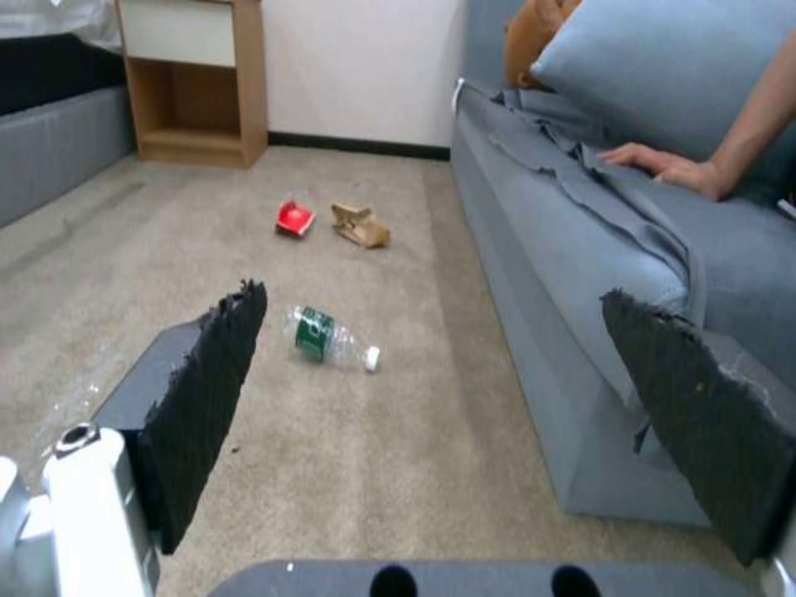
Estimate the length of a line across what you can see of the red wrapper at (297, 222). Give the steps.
True size ≈ 9.0 cm
Endpoints: (278, 212), (308, 228)
Apparent size = √((308 − 278)² + (228 − 212)²) = 34 px
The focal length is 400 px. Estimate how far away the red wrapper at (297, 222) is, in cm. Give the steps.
Depth = focal length × true size / apparent size = 400 × 9.0 / 34 = 105.9 cm
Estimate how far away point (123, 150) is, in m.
1.480
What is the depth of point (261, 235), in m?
1.119
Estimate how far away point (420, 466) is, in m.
0.593
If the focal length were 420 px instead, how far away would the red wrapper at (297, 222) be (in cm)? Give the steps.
Depth = focal length × true size / apparent size = 420 × 9.0 / 34 = 111.2 cm
